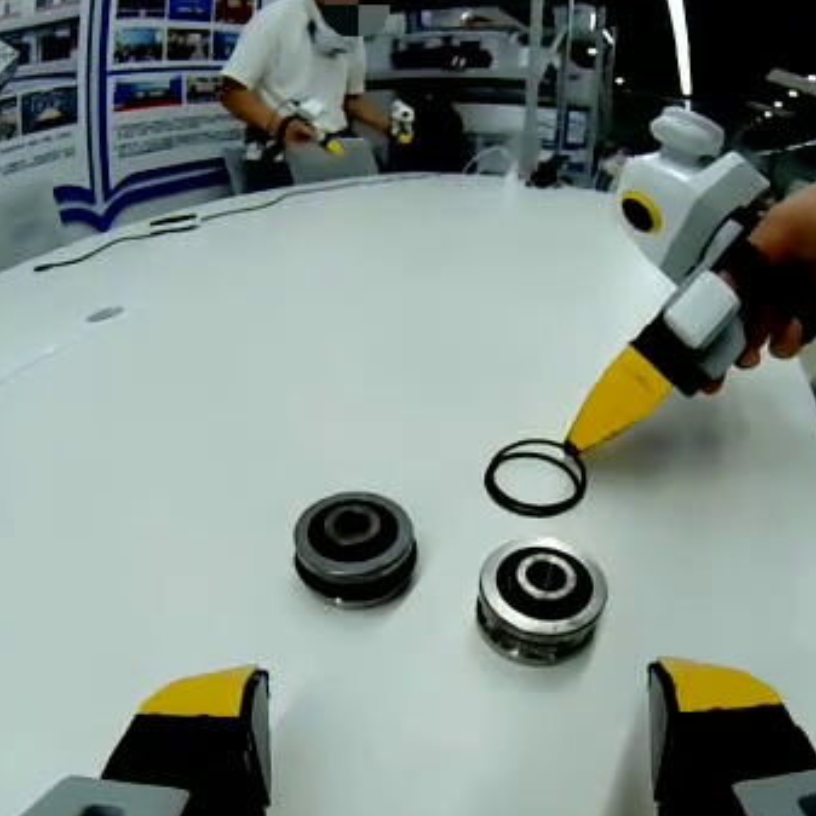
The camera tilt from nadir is 59°.
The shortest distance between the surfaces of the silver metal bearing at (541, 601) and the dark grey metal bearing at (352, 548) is 2 cm.
